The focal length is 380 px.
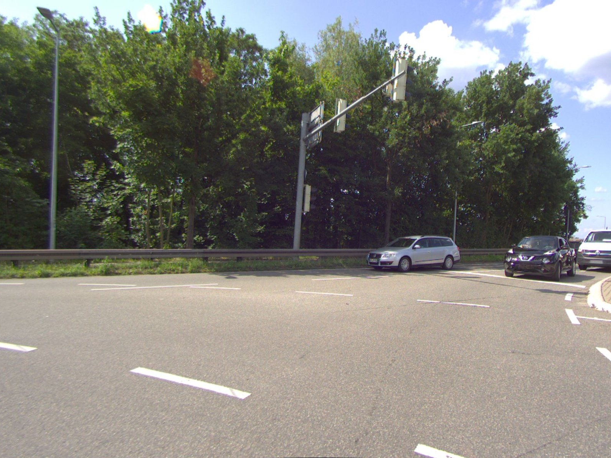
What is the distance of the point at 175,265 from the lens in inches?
539

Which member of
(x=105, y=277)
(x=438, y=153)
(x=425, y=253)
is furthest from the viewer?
(x=438, y=153)

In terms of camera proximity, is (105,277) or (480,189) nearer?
(105,277)

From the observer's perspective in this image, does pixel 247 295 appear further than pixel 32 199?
No

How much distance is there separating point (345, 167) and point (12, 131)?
1940 centimetres

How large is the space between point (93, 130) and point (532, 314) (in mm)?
25304

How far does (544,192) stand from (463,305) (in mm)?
25577

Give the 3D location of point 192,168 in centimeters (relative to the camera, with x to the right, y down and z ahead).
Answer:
(-465, -242, 1577)

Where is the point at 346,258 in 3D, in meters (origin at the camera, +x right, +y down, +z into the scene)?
(1.90, 1.29, 17.27)

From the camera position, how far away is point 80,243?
15949 millimetres

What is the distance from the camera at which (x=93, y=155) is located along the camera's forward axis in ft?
80.6

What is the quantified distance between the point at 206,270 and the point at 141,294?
5.28m

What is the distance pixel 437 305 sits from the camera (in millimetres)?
7415

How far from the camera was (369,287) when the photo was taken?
31.5ft

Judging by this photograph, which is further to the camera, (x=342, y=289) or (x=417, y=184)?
(x=417, y=184)

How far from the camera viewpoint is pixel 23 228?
15.6 meters

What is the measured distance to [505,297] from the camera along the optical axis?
834cm

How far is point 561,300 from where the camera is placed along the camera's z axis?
8.39 metres

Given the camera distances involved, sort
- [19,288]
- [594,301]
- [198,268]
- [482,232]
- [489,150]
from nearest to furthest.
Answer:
[594,301] < [19,288] < [198,268] < [489,150] < [482,232]

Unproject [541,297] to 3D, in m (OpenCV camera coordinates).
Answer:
(5.57, 1.56, 8.62)

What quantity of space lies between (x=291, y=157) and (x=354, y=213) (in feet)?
26.9

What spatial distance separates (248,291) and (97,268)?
6.54 meters

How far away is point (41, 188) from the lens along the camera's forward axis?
23.3 m
